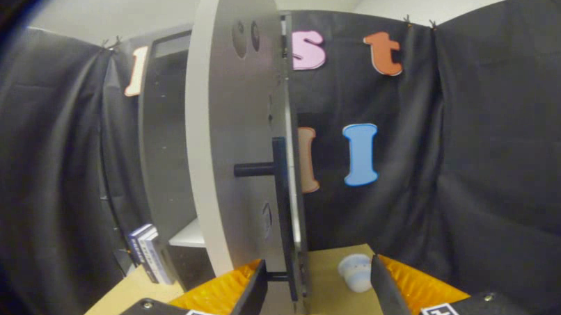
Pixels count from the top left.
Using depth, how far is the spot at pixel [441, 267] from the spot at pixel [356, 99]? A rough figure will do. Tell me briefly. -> Close to 107 centimeters.
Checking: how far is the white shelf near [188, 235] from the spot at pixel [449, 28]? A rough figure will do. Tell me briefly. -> Somewhere around 147 centimeters.
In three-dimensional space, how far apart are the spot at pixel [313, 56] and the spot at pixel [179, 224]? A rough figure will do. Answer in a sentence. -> That's roughly 90 centimeters.
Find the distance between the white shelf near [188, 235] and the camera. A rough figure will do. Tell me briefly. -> 58 centimeters, roughly.
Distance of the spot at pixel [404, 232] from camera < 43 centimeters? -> No.
